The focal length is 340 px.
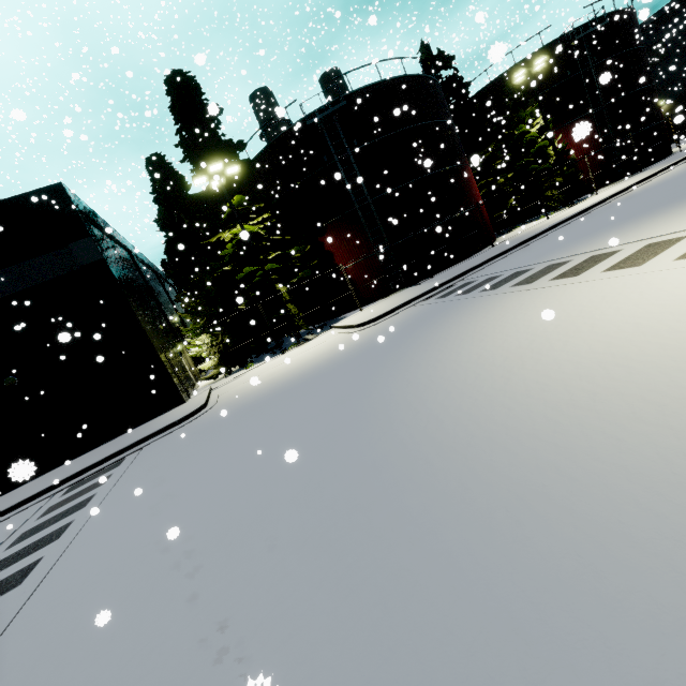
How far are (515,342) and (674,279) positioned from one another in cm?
277

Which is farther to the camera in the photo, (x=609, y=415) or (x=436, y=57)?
(x=436, y=57)

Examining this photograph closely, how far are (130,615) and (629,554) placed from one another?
4869 mm

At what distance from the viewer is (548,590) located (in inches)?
88.3

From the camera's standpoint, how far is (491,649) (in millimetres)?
2070

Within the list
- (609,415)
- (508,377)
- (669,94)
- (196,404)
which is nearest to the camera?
(609,415)

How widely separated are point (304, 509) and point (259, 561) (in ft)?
2.47

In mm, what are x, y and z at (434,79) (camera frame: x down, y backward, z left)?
(-18484, -24094, -6438)

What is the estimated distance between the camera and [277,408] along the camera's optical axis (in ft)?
30.6

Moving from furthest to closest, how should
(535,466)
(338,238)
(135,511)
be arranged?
(338,238) > (135,511) > (535,466)

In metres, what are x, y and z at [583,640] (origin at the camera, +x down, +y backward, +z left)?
(1.67, -1.93, -1.35)

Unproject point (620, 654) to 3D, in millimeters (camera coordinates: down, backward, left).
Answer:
(1641, -1808, -1460)

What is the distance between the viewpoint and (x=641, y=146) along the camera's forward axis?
93.7 ft

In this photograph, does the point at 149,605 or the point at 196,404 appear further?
the point at 196,404

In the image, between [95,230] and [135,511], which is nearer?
[135,511]

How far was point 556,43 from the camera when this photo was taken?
27203 mm

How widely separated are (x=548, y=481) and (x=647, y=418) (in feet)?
3.88

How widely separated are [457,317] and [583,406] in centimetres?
642

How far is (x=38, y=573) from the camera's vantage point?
6.10m

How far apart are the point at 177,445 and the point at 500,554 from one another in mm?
10100

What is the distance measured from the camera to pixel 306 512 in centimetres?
420

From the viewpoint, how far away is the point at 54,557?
6.46 metres

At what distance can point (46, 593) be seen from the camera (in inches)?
206
